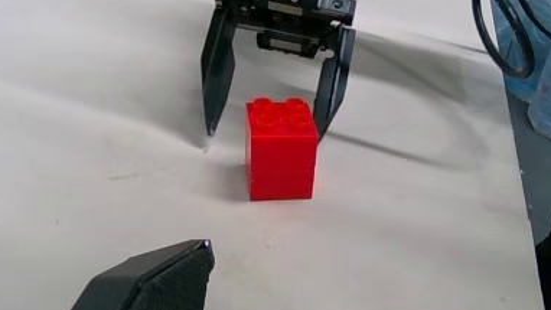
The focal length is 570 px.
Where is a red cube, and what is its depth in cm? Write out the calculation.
Location: (281, 127)
Edges: (282, 103), (282, 199)
Size in pixels = 199 − 103 = 96 px
Physical size ≈ 4.7 cm
Distance from the camera = focal length × physical size / size in pixels = 570 × 4.7 / 96 = 27.9 cm
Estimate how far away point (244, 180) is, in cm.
29.0
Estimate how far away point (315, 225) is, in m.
0.275
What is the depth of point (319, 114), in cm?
31.2
